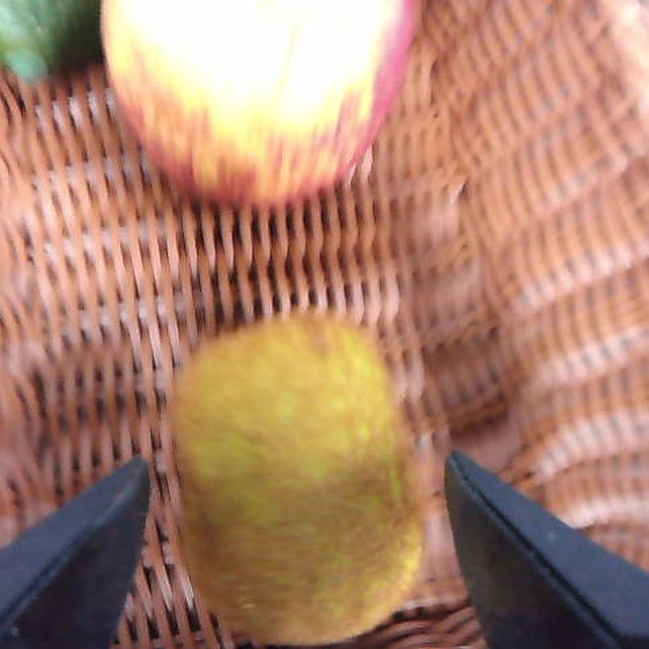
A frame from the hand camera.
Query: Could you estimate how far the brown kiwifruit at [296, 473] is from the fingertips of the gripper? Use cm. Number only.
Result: 0.5
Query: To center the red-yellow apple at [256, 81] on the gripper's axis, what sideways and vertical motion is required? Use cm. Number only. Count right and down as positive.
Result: [-0.9, -7.3]
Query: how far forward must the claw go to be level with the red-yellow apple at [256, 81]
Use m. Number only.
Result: 0.025
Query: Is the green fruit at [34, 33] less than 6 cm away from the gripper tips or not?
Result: no
